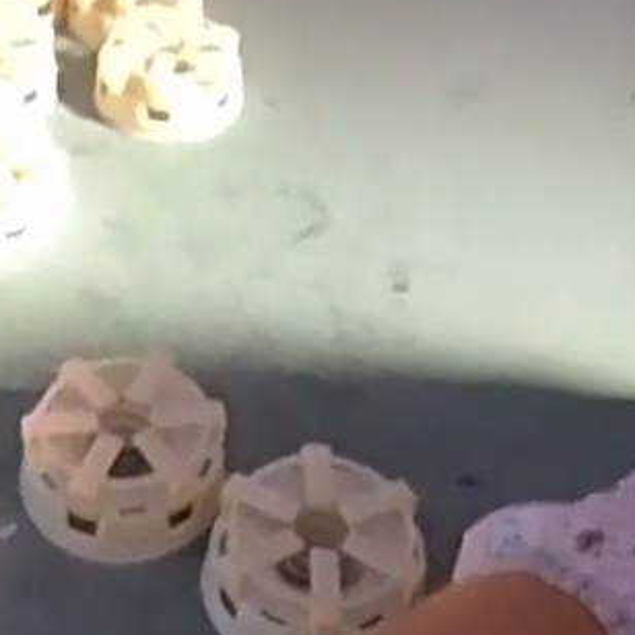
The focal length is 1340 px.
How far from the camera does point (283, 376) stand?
48.9 cm

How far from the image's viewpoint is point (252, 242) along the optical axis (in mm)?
542

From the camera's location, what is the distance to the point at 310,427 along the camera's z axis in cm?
48.1

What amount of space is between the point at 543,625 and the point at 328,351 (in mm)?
198

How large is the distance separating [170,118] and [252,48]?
0.31 meters

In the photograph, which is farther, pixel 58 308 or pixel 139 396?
pixel 58 308

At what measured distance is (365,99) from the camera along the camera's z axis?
2.945 feet

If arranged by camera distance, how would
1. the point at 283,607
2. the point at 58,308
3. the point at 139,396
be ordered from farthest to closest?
the point at 58,308 → the point at 139,396 → the point at 283,607

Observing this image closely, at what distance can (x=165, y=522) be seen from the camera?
42.6 cm

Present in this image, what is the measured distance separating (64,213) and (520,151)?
0.22 m

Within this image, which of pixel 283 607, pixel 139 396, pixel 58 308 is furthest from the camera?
pixel 58 308

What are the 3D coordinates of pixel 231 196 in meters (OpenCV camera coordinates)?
(-0.036, -0.051, 0.567)

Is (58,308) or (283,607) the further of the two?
(58,308)

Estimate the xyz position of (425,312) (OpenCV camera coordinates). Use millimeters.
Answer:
(42, -2, 529)

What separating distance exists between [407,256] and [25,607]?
21.6 cm

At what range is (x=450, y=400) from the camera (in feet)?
1.63

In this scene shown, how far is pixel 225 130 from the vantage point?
0.60 metres

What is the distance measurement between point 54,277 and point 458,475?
17.1cm

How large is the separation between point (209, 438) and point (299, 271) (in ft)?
0.39

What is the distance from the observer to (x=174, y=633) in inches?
16.43

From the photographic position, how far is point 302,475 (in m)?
0.43

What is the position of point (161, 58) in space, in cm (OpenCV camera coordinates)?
(-6.9, -11.5, 59.0)
